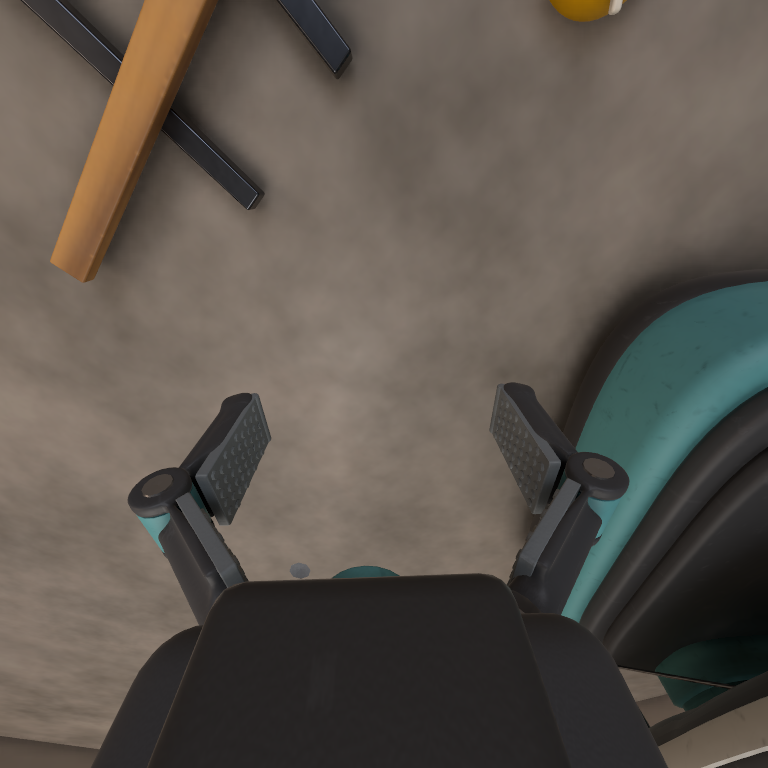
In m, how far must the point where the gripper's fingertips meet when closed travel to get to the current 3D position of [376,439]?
0.304

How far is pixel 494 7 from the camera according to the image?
0.727 ft

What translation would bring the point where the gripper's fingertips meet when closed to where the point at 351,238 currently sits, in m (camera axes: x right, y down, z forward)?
(-0.028, -0.148, 0.163)

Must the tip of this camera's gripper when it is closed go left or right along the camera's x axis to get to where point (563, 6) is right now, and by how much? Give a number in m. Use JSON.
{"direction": "right", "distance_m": 0.125}

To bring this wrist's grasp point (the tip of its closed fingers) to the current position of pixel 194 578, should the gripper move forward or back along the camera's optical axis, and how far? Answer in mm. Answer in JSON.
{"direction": "back", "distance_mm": 62}

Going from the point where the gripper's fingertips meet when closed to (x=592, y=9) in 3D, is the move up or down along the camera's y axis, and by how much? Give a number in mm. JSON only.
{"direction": "up", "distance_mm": 264}

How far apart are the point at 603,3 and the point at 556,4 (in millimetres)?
29

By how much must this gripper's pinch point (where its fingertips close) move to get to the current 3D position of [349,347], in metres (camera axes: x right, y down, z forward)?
(-0.037, -0.053, 0.223)

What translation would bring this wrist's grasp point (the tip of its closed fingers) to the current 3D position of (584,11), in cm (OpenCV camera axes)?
(13.9, -26.5, 8.0)

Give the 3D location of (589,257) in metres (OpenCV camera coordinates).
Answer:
(0.201, -0.124, 0.311)

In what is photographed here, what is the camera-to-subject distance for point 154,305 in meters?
0.330

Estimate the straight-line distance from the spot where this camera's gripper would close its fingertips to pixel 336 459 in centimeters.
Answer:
33.7

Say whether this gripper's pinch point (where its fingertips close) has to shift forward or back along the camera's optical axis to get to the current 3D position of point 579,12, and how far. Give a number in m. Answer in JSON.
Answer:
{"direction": "forward", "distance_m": 0.082}

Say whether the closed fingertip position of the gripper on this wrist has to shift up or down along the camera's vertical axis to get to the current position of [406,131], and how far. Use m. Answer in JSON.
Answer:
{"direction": "up", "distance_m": 0.216}

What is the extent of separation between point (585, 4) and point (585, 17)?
1.2 centimetres

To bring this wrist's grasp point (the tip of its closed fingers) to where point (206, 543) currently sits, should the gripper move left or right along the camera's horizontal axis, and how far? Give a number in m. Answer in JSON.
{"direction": "left", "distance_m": 0.039}

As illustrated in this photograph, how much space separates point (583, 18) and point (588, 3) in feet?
0.042

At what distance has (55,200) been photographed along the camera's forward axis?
27.9cm

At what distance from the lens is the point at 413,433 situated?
0.428 m

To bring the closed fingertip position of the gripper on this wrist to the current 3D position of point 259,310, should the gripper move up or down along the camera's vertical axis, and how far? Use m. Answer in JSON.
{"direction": "up", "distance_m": 0.089}
